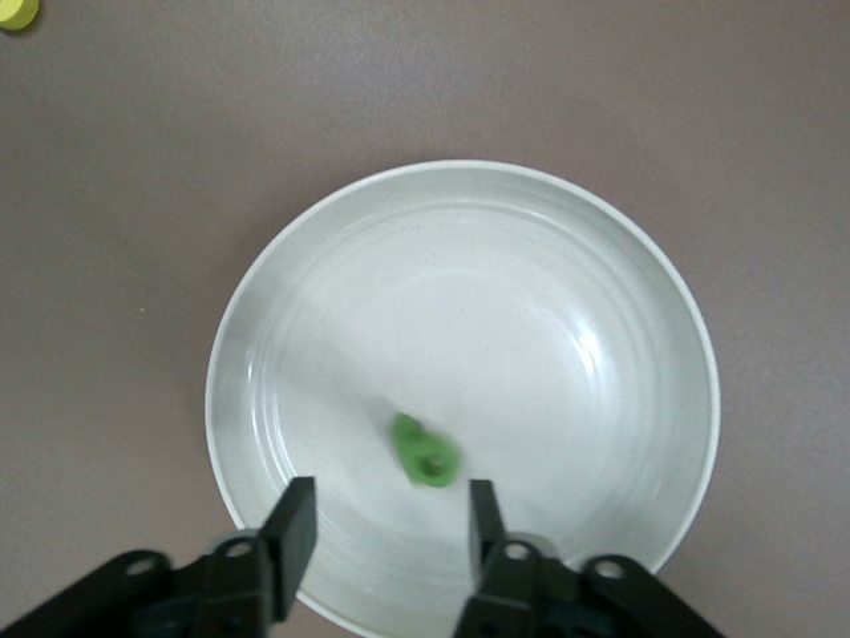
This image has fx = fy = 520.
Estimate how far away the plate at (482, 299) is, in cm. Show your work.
True size ≈ 19.7 cm
Edge pixels: (214, 466), (699, 314)
Size in pixels = √((699 - 214)² + (466 - 314)²) = 508 px
Depth = focal length · true size / size in pixels = 520 · 19.7 / 508 = 20.2 cm
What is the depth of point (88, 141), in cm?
21.6
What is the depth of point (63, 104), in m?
0.21
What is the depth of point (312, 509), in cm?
15.4
